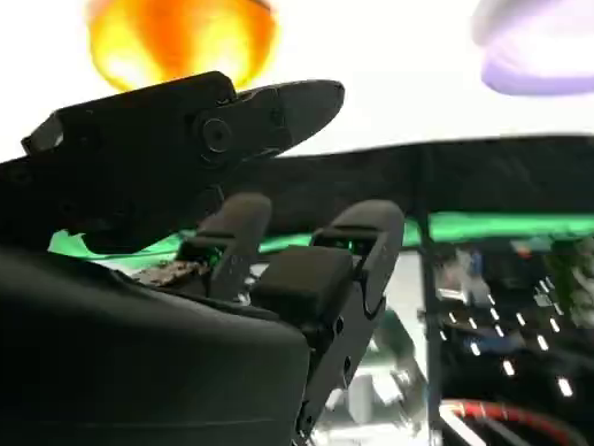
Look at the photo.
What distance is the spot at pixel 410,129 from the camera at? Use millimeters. ~495 mm
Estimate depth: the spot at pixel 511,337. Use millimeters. ~4230 mm
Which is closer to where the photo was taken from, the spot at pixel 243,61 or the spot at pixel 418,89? The spot at pixel 243,61
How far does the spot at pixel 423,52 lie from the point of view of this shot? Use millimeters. ~302 mm
